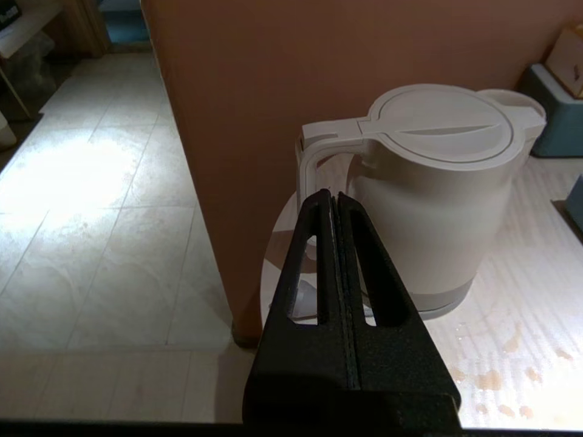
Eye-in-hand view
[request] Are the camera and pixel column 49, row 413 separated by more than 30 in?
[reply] yes
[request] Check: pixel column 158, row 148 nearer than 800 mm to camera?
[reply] no
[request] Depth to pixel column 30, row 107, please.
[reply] It's 213.4 cm away.
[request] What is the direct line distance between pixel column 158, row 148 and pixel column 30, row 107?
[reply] roughly 85.2 cm
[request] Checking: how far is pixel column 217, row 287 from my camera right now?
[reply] Looks like 132.4 cm.
